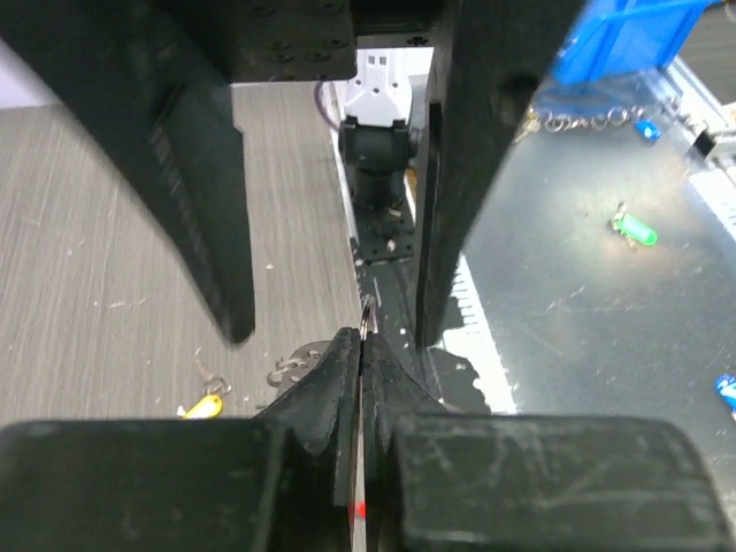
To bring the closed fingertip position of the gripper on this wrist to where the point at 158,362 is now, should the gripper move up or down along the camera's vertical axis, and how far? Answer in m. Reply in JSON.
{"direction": "down", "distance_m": 0.070}

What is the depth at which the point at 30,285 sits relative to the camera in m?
0.56

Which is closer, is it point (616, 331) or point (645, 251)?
point (616, 331)

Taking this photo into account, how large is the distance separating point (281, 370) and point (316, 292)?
0.340 ft

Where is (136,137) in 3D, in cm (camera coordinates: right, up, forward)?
(-4.6, 2.8, 9.9)

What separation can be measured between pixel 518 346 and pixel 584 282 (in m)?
0.12

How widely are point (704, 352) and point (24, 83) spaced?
968 mm

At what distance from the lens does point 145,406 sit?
0.48 meters

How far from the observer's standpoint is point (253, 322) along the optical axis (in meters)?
0.15

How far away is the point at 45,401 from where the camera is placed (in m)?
0.48

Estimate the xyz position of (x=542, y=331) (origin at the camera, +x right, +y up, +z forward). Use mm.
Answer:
(186, -60, 530)

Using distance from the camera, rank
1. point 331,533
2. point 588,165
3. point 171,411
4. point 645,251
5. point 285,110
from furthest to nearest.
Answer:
point 285,110
point 588,165
point 645,251
point 171,411
point 331,533

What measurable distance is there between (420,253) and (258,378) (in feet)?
1.32

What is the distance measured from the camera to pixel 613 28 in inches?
27.65

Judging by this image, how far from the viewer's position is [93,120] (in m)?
0.10

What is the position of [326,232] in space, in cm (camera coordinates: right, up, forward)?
(-5.1, 5.3, 60.8)

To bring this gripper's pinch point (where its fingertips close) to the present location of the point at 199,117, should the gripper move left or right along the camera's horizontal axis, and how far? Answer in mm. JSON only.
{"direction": "left", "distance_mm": 37}

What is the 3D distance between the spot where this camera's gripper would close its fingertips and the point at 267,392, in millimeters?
368

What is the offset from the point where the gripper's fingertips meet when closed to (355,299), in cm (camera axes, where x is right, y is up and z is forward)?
(-1.0, -0.7, 40.4)

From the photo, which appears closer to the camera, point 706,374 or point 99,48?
point 99,48

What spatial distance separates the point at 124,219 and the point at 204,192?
568mm

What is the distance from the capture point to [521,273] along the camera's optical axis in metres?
0.57

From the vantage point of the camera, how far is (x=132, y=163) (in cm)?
10.3

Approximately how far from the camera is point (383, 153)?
51.6cm

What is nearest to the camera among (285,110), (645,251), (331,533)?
(331,533)

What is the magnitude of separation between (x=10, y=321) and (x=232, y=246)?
20.95 inches
